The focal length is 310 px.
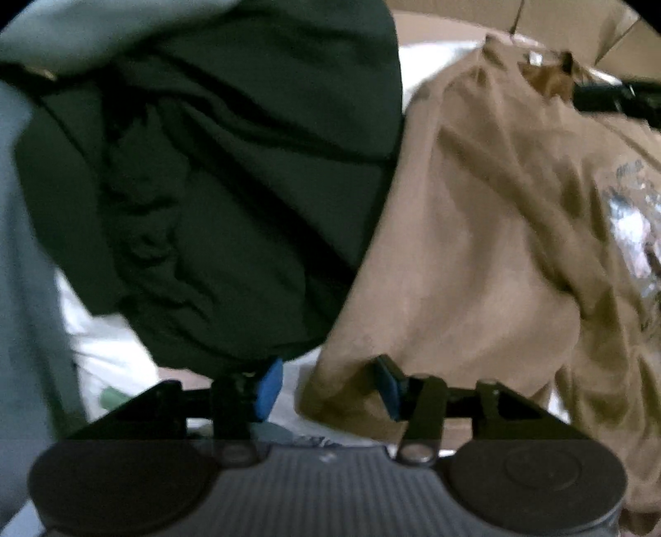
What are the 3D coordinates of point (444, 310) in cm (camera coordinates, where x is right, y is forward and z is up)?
(6.5, 16.2, -1.1)

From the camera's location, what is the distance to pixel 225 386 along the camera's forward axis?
91 millimetres

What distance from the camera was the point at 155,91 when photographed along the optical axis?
0.379 feet

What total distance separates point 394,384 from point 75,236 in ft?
0.55

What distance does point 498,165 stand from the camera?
7.08 inches

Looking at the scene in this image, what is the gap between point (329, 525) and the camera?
42 millimetres

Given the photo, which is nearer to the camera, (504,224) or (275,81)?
(275,81)

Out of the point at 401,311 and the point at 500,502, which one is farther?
the point at 401,311

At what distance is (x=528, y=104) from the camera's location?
0.20 metres

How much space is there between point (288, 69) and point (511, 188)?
163 mm

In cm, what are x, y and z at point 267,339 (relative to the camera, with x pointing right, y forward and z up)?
(-3.0, 15.3, -2.5)

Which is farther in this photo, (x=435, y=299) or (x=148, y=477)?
(x=435, y=299)

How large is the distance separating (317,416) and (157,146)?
0.16 metres

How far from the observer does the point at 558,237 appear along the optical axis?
0.17 meters

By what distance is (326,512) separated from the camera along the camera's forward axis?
4.5 centimetres

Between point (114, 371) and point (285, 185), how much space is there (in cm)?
15.6

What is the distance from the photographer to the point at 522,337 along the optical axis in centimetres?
16.4

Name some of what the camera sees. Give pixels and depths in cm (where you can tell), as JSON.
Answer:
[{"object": "dark green garment", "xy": [231, 186]}, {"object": "brown shirt", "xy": [475, 248], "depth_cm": 17.0}]
